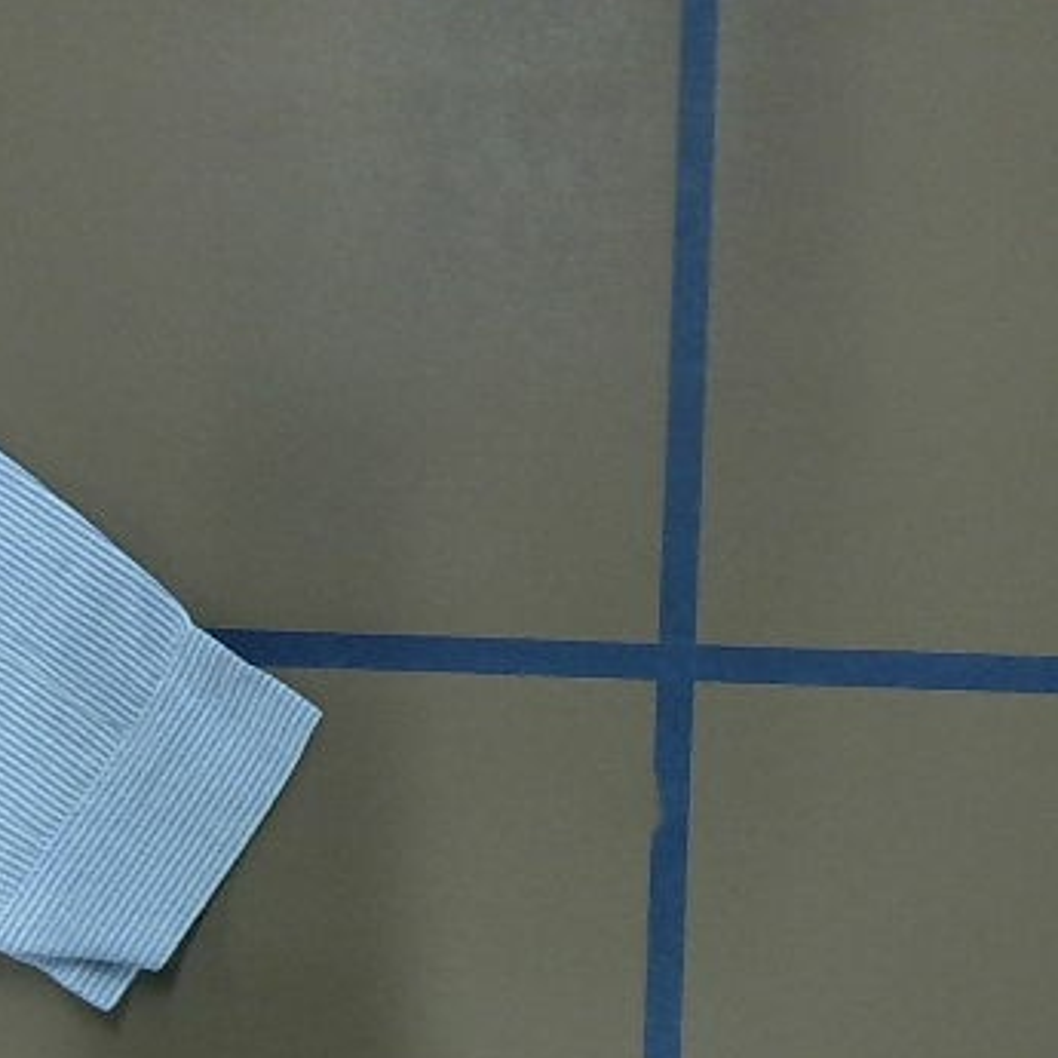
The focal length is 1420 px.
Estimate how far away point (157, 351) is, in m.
0.398
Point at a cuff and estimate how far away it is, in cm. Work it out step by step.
Pixel: (148, 847)
Endpoints: (58, 976), (260, 672)
Apparent size = sqrt((260 - 58)^2 + (976 - 672)^2) = 365 px
Actual size: about 9.9 cm
Depth = focal length * actual size / apparent size = 1420 * 9.9 / 365 = 38.5 cm
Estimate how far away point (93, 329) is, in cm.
40.0
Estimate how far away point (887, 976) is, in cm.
37.4
